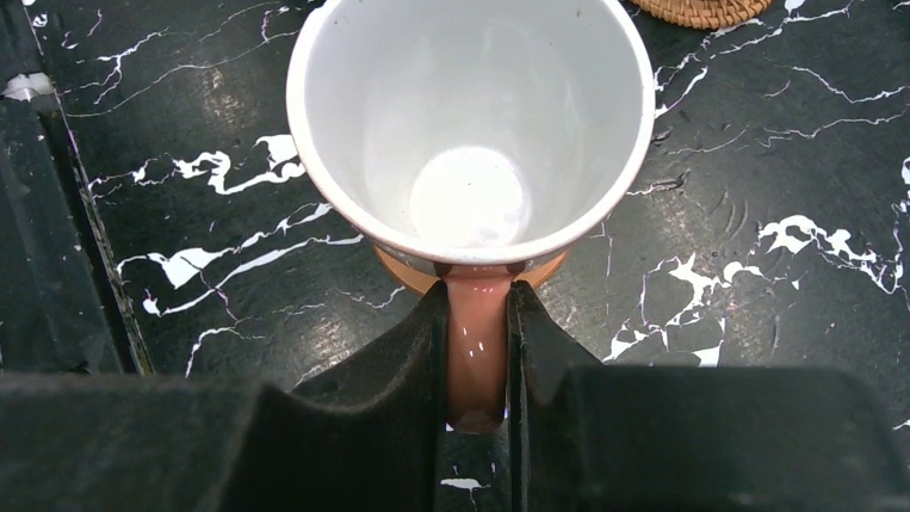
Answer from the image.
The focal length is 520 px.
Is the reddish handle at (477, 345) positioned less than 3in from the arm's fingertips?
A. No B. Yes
B.

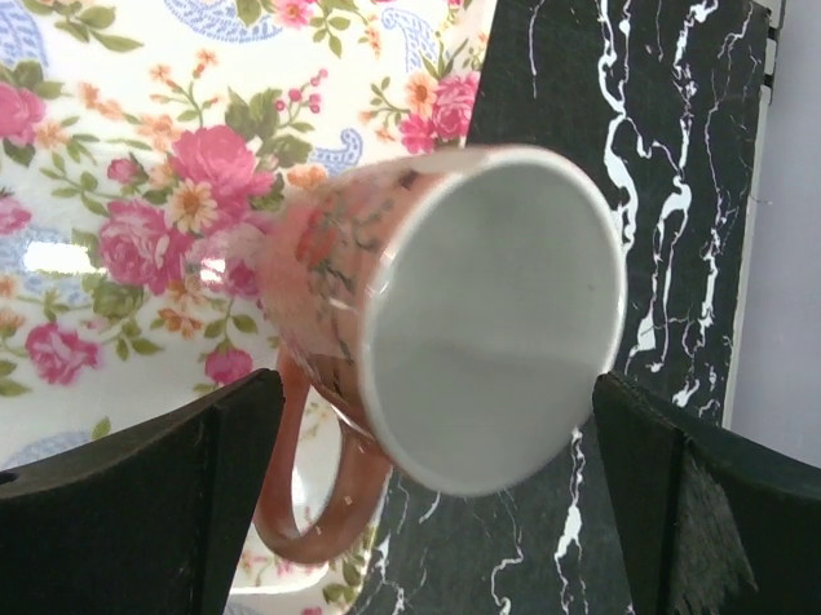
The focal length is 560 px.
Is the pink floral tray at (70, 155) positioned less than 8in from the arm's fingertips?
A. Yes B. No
A.

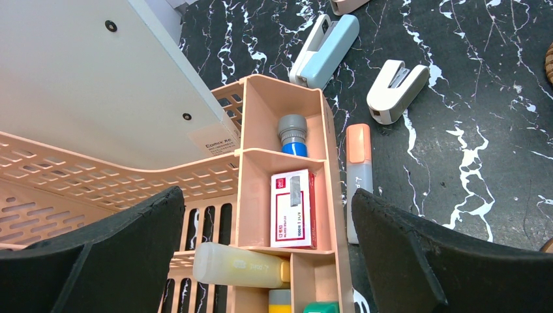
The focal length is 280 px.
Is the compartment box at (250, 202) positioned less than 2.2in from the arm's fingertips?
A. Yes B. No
B.

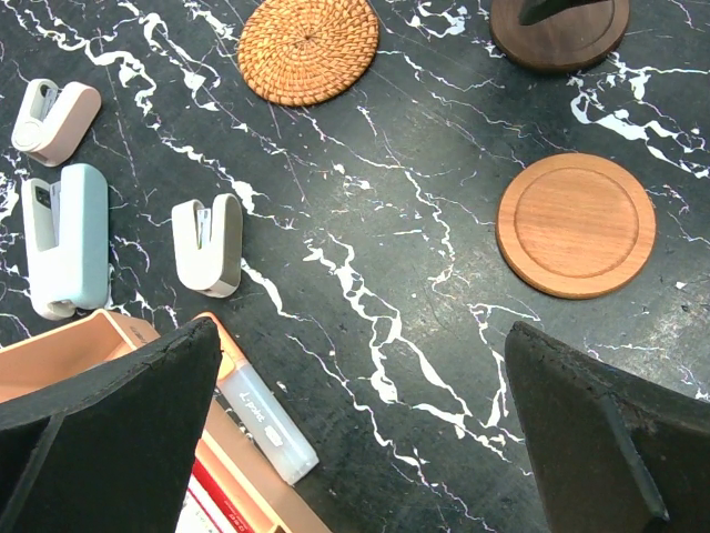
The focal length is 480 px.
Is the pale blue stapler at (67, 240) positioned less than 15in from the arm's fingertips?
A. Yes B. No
A.

